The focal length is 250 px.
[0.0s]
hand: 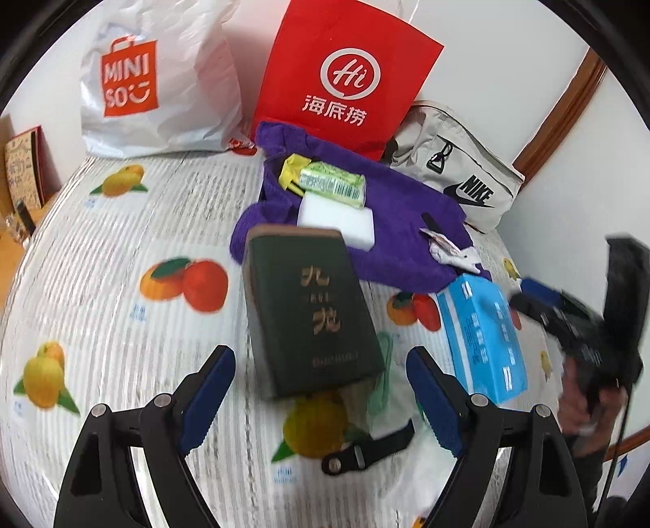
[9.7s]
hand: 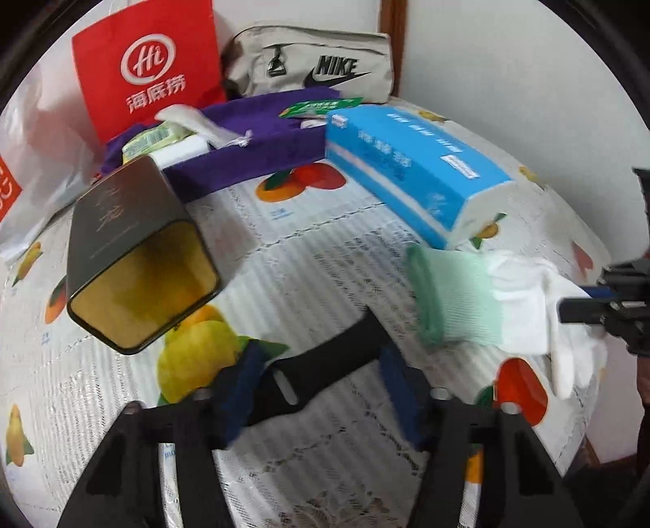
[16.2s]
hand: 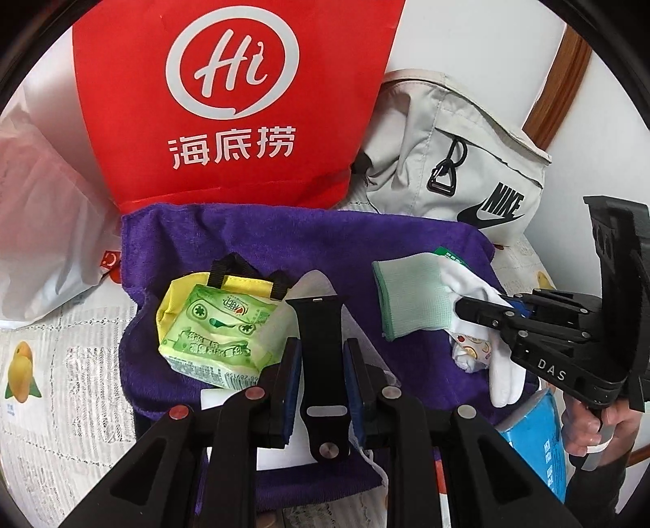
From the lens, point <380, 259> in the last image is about 23.8 cm away.
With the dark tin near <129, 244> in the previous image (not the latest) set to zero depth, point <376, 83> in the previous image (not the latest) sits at 29.0 cm.
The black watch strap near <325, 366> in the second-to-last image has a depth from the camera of 11.9 cm.
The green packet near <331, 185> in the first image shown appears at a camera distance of 25.3 cm.
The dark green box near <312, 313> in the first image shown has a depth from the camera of 15.5 cm.
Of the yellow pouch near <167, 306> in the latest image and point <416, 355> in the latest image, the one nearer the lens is the yellow pouch near <167, 306> in the latest image.
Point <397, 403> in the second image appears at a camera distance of 8.7 cm.
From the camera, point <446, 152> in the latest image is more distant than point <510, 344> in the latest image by 8.4 cm.
